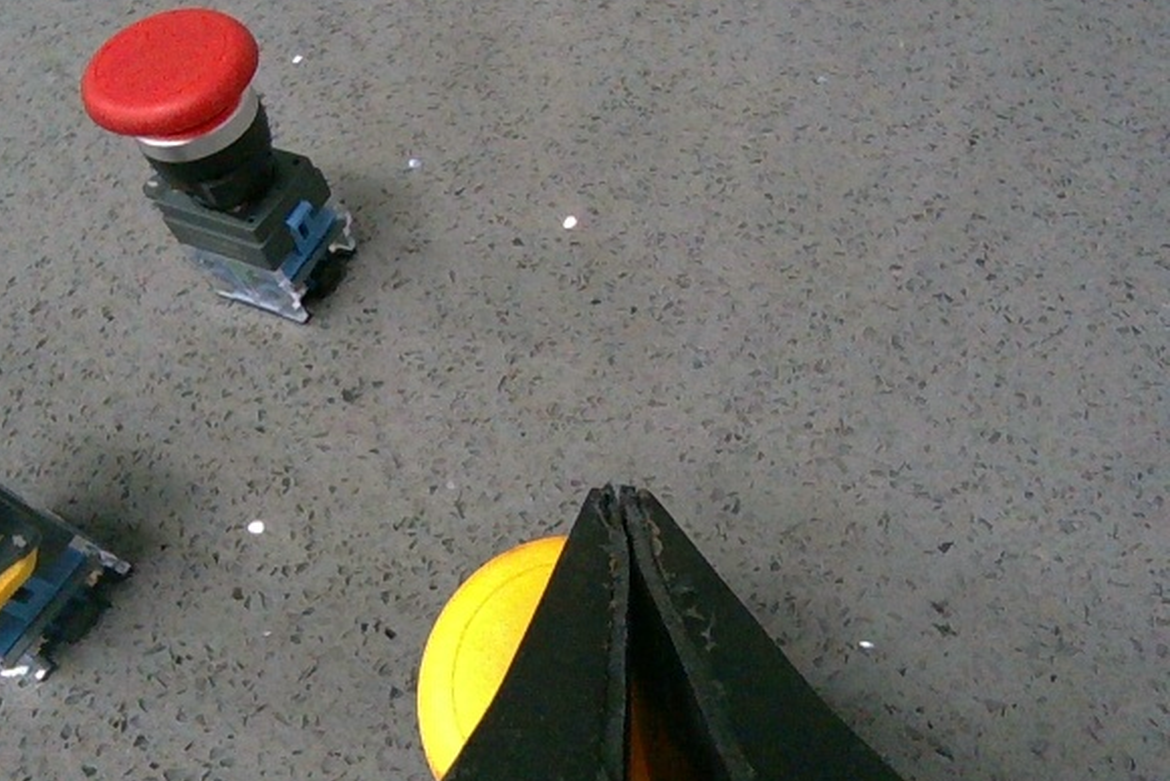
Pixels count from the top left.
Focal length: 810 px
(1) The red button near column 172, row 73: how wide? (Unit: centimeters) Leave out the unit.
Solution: 3.8
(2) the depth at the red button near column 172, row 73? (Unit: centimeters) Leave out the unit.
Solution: 17.3
